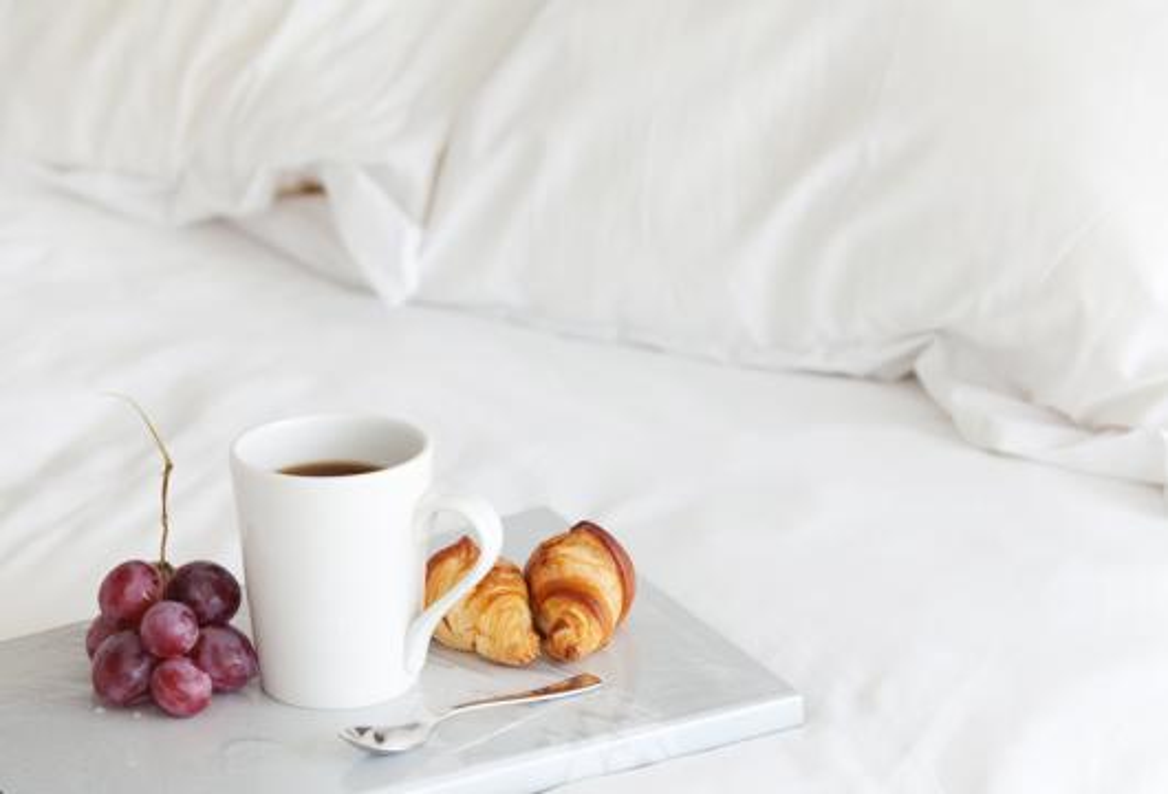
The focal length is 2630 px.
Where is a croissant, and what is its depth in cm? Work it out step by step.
Position in the image: (580, 589)
Opposite edges: (569, 660), (589, 523)
Apparent size = √((589 - 569)² + (660 - 523)²) = 138 px
Physical size ≈ 5.8 cm
Depth = focal length × physical size / apparent size = 2630 × 5.8 / 138 = 110.5 cm
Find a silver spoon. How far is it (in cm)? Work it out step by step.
Position in the image: (426, 724)
Opposite edges: (351, 744), (598, 678)
Apparent size = √((598 - 351)² + (744 - 678)²) = 256 px
Physical size ≈ 10.0 cm
Depth = focal length × physical size / apparent size = 2630 × 10.0 / 256 = 102.7 cm
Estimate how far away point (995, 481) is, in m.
1.343
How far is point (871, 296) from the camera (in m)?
1.452
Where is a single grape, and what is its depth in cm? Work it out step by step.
Position in the image: (206, 592)
Opposite edges: (175, 574), (236, 609)
Apparent size = √((236 - 175)² + (609 - 574)²) = 70 px
Physical size ≈ 2.9 cm
Depth = focal length × physical size / apparent size = 2630 × 2.9 / 70 = 109.0 cm
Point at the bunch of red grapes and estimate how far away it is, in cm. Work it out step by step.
Position in the image: (168, 636)
Opposite edges: (87, 634), (250, 642)
Apparent size = √((250 - 87)² + (642 - 634)²) = 163 px
Physical size ≈ 6.6 cm
Depth = focal length × physical size / apparent size = 2630 × 6.6 / 163 = 106.5 cm
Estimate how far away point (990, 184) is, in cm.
139.2
